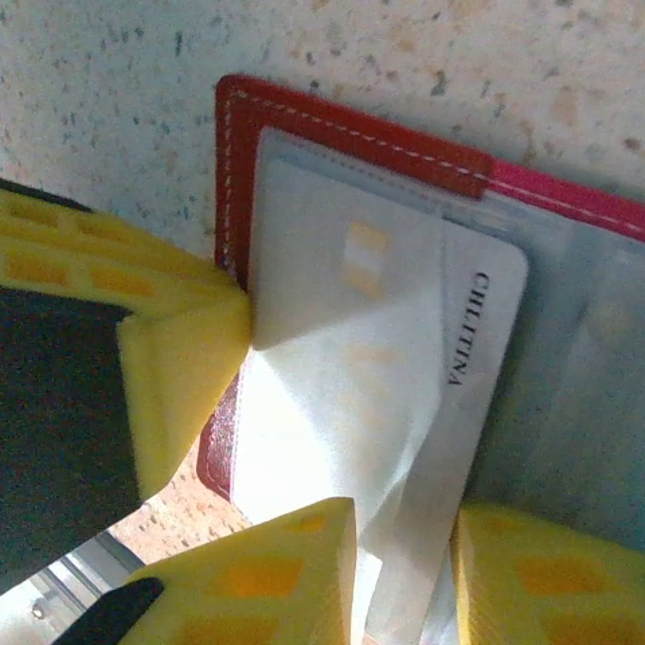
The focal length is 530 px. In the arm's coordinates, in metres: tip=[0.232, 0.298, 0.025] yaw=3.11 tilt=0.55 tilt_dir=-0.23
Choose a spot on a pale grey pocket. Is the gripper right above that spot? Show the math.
Pale grey pocket: at (352, 309)
Where the gripper would land: (415, 507)
Gap right in the image ≈ -0.014 m
Gap up in the image ≈ 0.035 m
Image right, in the arm's axes = (cos(yaw), sin(yaw)) = (cos(3.11), sin(3.11)) = (-1.000, 0.032)
Image up, in the arm's axes = (-sin(yaw), cos(yaw)) = (-0.032, -1.000)
Move = gap right * image right + gap up * image up = -0.014 * (-1.000, 0.032) + 0.035 * (-0.032, -1.000) = (0.013, -0.035) m
Goal = tip + move = (0.232, 0.298) + (0.013, -0.035) = (0.245, 0.263) m
Distance to move = sqrt(0.013^2 + (-0.035)^2) = 0.037 m
Lined up (within 0.02 m)? 0.037 >= 0.02, so no
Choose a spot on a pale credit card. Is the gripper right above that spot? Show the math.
Pale credit card: at (480, 336)
Where the gripper would land: (415, 507)
Gap right in the image ≈ 0.010 m
Gap up in the image ≈ 0.035 m
Image right, in the arm's axes = (cos(yaw), sin(yaw)) = (cos(3.11), sin(3.11)) = (-1.000, 0.032)
Image up, in the arm's axes = (-sin(yaw), cos(yaw)) = (-0.032, -1.000)
Move = gap right * image right + gap up * image up = 0.010 * (-1.000, 0.032) + 0.035 * (-0.032, -1.000) = (-0.011, -0.035) m
Goal = tip + move = (0.232, 0.298) + (-0.011, -0.035) = (0.221, 0.263) m
Distance to move = sqrt((-0.011)^2 + (-0.035)^2) = 0.037 m
Lined up (within 0.02 m)? 0.037 >= 0.02, so no
